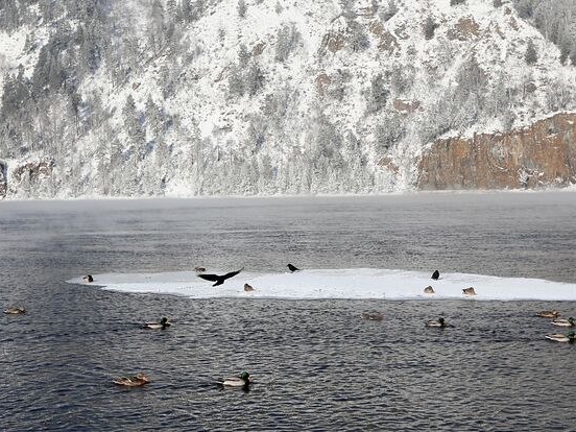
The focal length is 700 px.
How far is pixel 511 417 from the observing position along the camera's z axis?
85.2ft

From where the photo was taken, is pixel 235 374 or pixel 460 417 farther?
pixel 235 374

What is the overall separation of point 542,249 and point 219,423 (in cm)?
5784

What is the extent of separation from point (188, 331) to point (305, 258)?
110ft

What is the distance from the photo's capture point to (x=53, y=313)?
46594 mm

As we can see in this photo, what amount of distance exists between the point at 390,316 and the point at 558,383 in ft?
49.5

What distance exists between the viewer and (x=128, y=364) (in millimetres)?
33641

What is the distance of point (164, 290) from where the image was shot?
180ft

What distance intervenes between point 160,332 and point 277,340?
23.9ft

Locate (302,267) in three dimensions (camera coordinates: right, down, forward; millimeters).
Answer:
(1334, 4901, 66134)

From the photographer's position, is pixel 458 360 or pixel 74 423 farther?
pixel 458 360

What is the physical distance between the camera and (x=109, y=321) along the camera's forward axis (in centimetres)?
4353

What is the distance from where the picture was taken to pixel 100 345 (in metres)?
37.4

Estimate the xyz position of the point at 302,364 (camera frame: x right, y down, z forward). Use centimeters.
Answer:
(67, 708, 3319)

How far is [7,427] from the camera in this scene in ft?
83.8

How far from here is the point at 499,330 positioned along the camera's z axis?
3948 cm

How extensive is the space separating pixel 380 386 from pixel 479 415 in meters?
4.82

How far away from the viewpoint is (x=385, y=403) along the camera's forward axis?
2777 cm

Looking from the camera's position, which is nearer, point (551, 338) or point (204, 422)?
point (204, 422)

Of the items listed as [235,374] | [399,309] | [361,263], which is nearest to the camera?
[235,374]

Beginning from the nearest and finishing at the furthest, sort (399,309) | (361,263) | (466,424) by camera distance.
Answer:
(466,424), (399,309), (361,263)

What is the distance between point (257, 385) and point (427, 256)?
149 feet

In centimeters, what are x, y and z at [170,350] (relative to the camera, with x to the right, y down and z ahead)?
(-610, 697, 3621)
